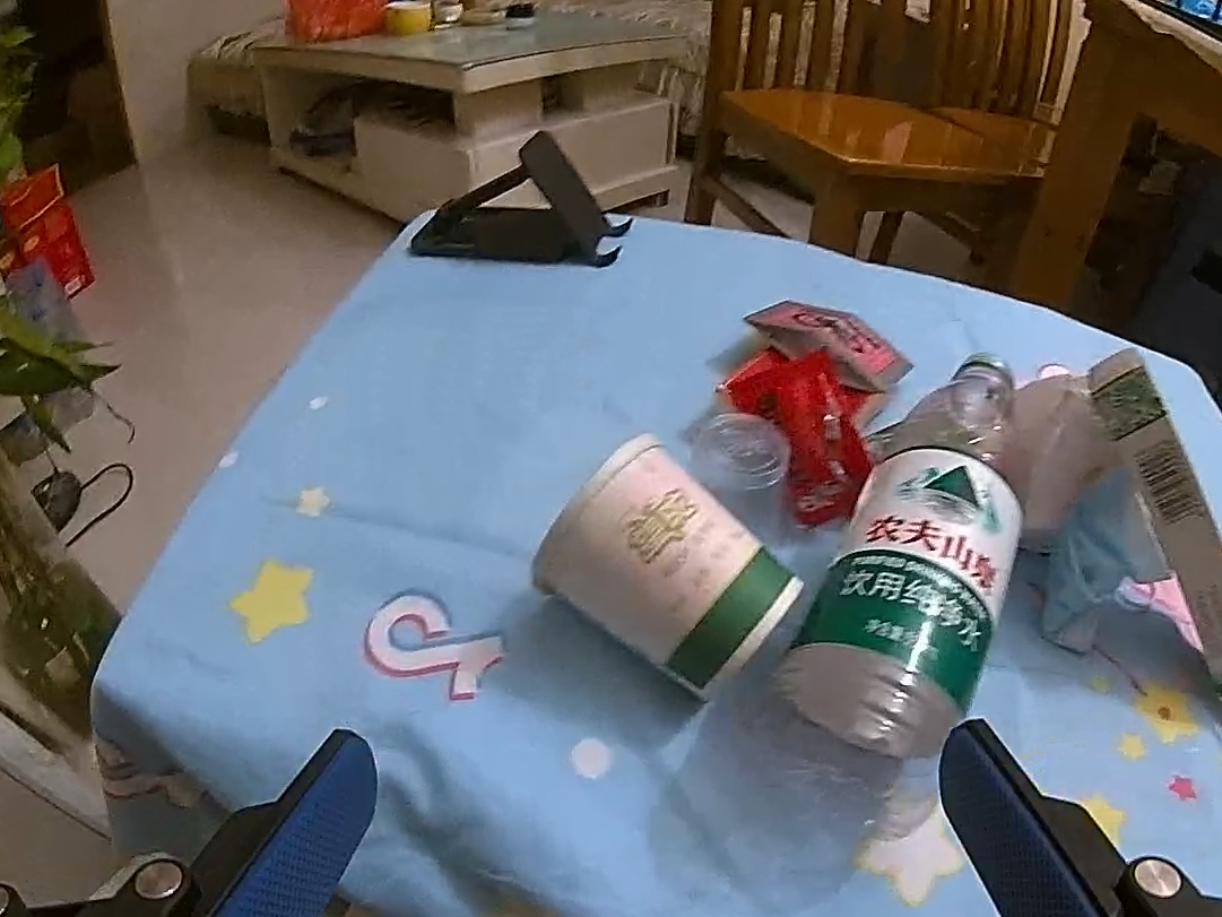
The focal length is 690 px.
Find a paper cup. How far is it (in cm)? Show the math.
Pixel: (668, 563)
Edges: (576, 494), (750, 655)
Size in pixels = √((750 - 576)² + (655 - 494)²) = 237 px
True size ≈ 7.2 cm
Depth = focal length · true size / size in pixels = 690 · 7.2 / 237 = 21.0 cm
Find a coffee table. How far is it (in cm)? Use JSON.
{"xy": [470, 88], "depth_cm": 103.5}
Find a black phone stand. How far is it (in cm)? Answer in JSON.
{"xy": [538, 213], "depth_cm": 44.8}
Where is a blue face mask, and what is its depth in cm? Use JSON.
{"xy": [1092, 574], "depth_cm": 23.6}
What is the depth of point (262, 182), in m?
1.718
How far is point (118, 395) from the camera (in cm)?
105.0
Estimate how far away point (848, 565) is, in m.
0.218
